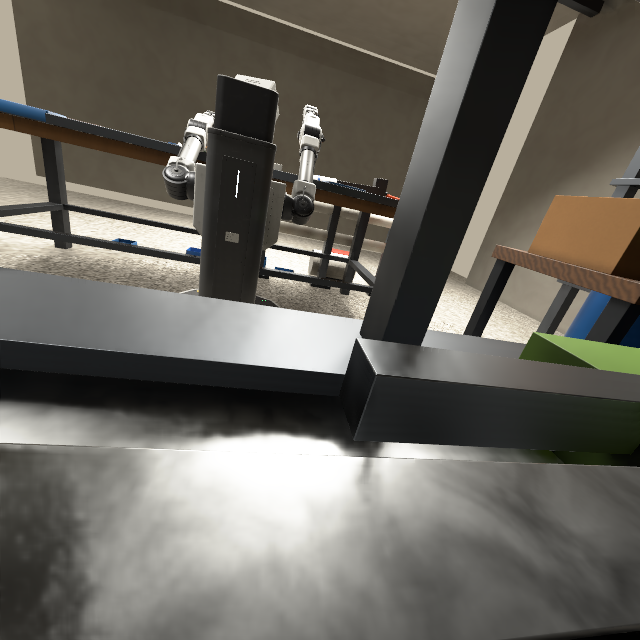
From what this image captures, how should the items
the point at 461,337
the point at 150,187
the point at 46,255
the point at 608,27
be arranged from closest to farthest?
the point at 461,337 < the point at 46,255 < the point at 608,27 < the point at 150,187

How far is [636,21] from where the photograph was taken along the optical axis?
2.983 metres

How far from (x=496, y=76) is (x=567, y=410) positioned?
1.258 feet

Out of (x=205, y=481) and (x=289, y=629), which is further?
(x=205, y=481)

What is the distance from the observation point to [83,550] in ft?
0.347

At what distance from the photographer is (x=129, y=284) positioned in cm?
197.9

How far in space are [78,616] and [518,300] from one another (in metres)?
4.657

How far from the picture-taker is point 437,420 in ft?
0.975

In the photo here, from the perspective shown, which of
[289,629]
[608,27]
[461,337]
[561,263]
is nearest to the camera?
[289,629]

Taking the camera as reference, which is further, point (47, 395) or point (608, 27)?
point (608, 27)

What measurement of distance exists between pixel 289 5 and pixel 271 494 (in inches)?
275.16

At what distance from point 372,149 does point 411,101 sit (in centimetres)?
114.0

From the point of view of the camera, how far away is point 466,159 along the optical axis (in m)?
0.370

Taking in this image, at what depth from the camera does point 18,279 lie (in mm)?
469

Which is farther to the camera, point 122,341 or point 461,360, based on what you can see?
point 122,341

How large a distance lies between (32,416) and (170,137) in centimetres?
691.7

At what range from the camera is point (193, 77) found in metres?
5.331

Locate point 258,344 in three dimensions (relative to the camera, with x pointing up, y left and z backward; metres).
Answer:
(-0.037, 0.093, -0.445)

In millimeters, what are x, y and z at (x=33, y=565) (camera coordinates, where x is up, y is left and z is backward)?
(-83, 97, -99)

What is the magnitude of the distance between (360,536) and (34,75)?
8121 mm

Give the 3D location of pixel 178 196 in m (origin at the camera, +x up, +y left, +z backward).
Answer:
(0.491, 0.563, -1.171)

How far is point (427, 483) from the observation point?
166mm

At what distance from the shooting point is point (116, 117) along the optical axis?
5.409 m
